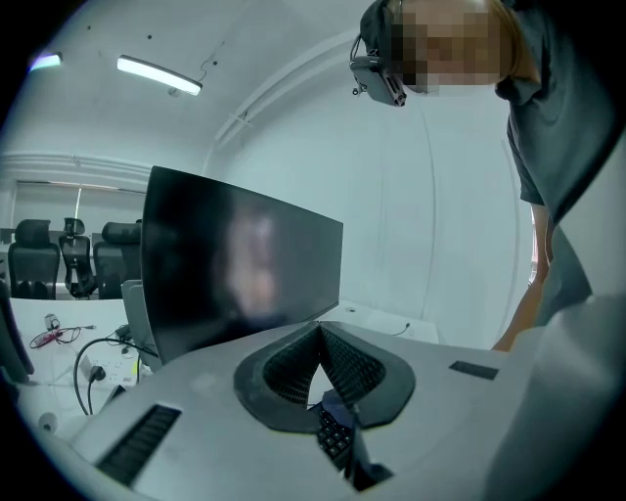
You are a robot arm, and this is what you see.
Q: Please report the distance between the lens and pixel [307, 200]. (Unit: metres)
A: 1.233
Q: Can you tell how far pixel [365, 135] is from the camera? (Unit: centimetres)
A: 92.4
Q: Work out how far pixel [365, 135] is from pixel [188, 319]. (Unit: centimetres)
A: 136.8
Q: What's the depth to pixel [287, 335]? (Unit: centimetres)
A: 8.6
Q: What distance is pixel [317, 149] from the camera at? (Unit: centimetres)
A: 120.3
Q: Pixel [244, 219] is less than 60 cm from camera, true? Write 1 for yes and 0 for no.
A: 1
